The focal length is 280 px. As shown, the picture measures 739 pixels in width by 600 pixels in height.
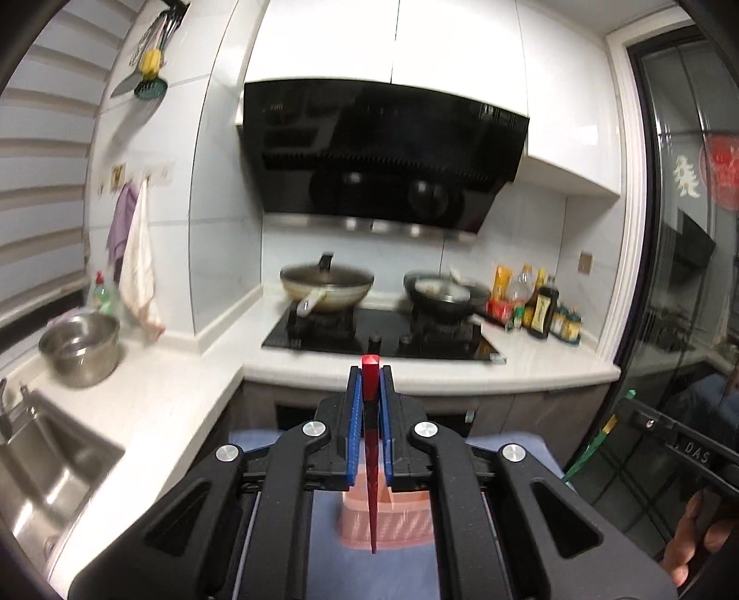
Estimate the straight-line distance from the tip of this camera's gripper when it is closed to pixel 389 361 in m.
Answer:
0.68

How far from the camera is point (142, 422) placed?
1.276 feet

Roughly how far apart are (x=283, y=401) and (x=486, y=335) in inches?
30.72

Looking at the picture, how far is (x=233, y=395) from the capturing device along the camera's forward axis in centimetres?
64.8

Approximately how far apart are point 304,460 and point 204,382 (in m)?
0.65

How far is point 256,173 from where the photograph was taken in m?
0.92

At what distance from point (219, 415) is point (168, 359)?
235 millimetres

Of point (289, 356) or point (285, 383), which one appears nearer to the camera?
point (285, 383)

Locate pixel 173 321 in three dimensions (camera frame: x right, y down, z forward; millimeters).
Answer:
(-542, 61, 648)

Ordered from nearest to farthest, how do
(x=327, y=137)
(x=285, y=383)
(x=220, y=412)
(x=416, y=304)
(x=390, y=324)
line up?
(x=220, y=412) < (x=285, y=383) < (x=327, y=137) < (x=416, y=304) < (x=390, y=324)

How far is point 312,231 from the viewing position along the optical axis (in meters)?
1.17

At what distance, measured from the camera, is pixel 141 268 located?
1.805 feet

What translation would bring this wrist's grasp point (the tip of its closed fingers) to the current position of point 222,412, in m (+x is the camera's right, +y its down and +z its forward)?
(-0.351, 0.236, 0.443)

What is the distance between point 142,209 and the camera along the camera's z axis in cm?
53.7

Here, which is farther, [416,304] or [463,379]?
[416,304]

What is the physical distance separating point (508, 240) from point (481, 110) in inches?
27.25

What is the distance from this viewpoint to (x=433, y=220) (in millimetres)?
1083

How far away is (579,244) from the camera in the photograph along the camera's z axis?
1.07 metres

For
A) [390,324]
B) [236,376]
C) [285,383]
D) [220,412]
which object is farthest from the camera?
[390,324]

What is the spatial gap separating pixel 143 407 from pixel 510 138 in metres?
1.22

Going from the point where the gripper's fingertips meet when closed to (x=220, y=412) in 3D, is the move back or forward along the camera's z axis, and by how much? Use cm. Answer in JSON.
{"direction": "forward", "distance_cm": 39.7}

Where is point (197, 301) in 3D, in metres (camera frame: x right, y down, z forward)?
(-0.468, 0.006, 0.668)

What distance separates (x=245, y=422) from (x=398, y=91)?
106.5 centimetres

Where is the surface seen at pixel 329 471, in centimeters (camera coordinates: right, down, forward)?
(-1.1, 4.5, 6.4)

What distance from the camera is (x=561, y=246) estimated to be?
4.004 feet

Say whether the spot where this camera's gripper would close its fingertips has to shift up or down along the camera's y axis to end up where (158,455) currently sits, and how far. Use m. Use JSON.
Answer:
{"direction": "down", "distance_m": 0.236}

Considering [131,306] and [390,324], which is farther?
[390,324]
